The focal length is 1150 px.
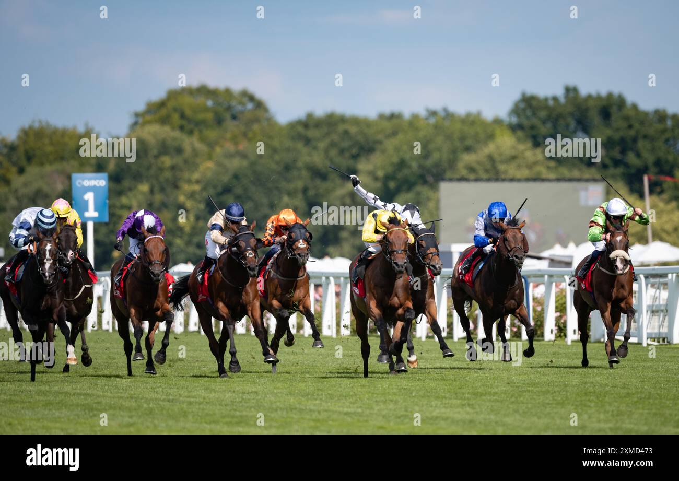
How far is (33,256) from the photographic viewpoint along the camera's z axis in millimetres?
12875

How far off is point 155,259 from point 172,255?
192ft

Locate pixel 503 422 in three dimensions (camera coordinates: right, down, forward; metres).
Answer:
(1.18, 1.32, 8.35)

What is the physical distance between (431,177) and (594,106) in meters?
12.4

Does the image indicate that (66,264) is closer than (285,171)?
Yes

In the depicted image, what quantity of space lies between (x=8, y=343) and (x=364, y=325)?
785cm

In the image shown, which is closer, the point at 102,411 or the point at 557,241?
the point at 102,411

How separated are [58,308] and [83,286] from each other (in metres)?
1.24

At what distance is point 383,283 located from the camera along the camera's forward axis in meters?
12.4

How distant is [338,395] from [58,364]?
18.6 feet

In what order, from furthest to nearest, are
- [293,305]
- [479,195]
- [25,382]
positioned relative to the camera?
[479,195]
[293,305]
[25,382]

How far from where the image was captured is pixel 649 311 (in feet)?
60.2

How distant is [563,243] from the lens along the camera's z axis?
2144 inches

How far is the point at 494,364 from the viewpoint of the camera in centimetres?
1389

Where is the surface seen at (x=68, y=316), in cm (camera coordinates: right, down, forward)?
(-333, 93, 1417)

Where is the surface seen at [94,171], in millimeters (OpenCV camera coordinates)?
(-16311, -4631, 76938)

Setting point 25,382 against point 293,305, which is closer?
point 25,382

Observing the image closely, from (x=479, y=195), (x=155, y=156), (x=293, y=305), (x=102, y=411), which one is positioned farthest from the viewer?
(x=155, y=156)

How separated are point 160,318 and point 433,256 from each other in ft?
10.6

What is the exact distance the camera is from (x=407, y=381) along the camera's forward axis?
11.7m

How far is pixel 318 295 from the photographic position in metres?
26.6

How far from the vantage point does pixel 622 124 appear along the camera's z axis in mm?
76125

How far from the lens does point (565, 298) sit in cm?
1966
